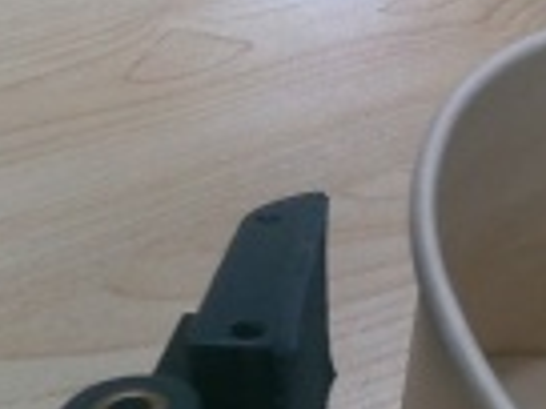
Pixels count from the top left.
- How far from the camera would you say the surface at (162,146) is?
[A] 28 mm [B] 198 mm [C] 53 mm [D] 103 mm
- B
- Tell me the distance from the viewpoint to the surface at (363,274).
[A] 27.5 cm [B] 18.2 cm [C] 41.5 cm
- B
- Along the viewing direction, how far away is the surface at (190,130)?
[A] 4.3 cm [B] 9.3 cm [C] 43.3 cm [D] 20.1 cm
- D
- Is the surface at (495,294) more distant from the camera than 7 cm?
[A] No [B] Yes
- B
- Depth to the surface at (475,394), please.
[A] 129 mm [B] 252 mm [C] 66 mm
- C
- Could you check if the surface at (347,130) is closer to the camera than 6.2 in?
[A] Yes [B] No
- B
